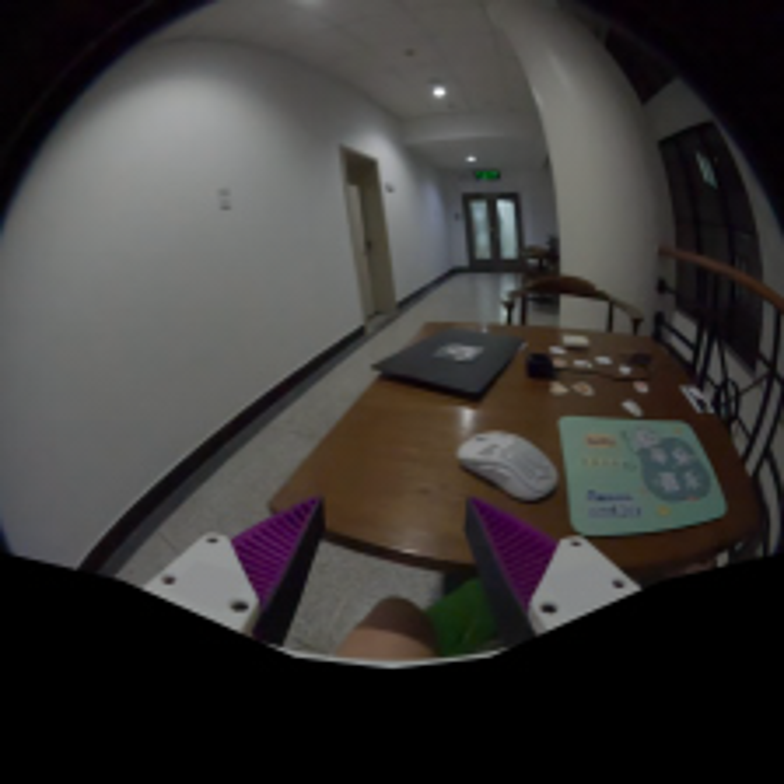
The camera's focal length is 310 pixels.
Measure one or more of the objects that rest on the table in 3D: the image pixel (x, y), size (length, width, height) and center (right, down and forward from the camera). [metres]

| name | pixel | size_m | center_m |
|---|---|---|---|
| white computer mouse | [512, 463] | [0.111, 0.056, 0.039] | [0.132, 0.084, 0.318] |

